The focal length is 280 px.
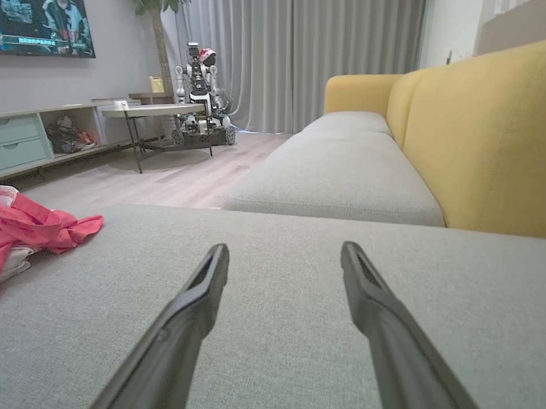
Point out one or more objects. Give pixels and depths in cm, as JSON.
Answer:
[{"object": "low table", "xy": [154, 110], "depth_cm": 201.4}, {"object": "TV cabinet", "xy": [1, 144], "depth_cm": 171.6}]

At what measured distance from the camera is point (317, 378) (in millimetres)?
226

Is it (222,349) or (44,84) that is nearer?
(222,349)

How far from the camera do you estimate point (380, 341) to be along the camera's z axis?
7.3 cm

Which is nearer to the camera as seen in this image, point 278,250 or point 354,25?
point 278,250

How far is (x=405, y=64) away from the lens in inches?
121.90

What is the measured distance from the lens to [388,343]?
0.226 feet

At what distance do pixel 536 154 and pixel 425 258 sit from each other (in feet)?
1.013

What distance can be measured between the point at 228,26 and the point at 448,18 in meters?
2.492

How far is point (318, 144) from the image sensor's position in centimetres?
112.6

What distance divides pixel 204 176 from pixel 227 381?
187.5cm

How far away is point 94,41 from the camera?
2.497 m

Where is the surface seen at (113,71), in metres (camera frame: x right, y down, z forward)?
(-1.523, -1.275, 2.700)

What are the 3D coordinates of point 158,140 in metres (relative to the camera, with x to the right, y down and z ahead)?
(-1.206, -0.673, 3.007)

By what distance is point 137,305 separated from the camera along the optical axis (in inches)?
12.14

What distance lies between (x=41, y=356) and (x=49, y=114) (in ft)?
8.407

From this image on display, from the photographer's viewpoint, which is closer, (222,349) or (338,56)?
(222,349)

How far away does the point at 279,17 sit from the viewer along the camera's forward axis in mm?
3273
